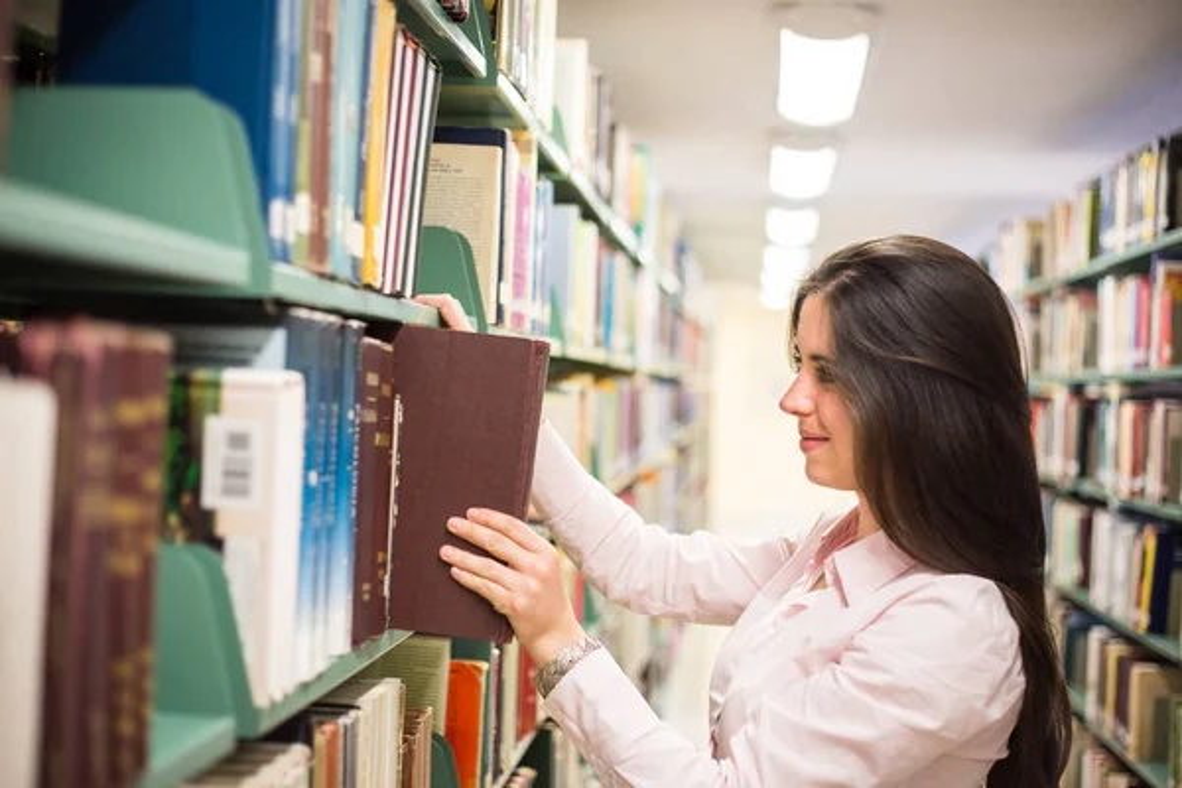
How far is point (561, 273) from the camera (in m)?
2.939
